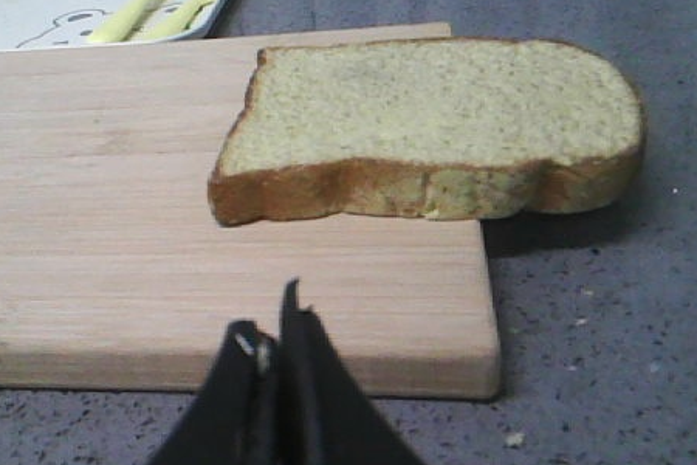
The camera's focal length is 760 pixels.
I need the approach-axis distance from the fingertips to the bread seen at <446, 129>.
Answer:
~15.2 cm.
Does the bread seen at <446, 129> sit on the left-hand side of the gripper in this picture? (yes/no)
Answer:
No.
